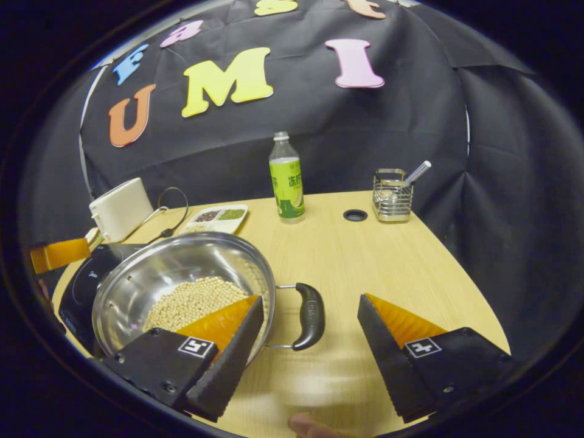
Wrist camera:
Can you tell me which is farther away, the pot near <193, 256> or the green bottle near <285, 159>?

The green bottle.

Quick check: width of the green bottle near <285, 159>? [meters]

0.058 meters.

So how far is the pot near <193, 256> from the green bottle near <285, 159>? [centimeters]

25.7 centimeters.

